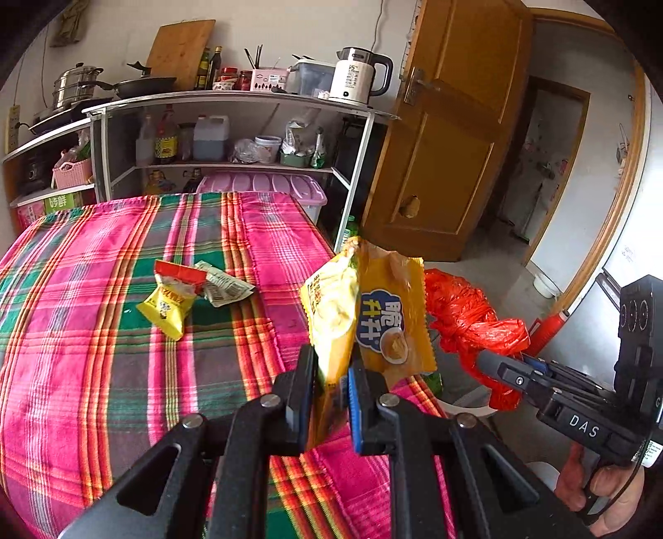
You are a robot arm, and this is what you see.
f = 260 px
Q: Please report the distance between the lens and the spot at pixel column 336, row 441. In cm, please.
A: 15.0 cm.
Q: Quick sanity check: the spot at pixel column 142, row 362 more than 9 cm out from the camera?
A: Yep.
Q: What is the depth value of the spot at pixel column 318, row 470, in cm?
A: 13.0 cm.
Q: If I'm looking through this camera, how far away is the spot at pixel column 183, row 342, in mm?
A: 181 mm.
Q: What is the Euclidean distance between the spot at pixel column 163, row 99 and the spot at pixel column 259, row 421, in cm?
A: 99.3 cm.
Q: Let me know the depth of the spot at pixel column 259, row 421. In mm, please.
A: 68 mm.
